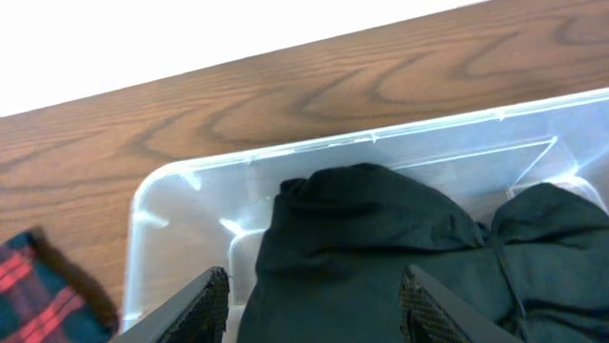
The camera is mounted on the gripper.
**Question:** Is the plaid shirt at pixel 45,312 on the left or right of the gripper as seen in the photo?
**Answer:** left

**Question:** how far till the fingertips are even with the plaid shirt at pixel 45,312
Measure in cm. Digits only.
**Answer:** 12.5

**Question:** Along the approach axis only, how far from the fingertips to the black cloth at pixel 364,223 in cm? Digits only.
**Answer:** 10.9

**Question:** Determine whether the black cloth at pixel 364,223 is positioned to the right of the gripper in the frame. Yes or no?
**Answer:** yes

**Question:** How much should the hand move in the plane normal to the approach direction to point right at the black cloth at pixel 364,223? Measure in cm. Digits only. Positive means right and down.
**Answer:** [4.2, 5.6]

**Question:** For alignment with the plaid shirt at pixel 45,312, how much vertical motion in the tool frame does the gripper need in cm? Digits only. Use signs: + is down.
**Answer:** 16.9

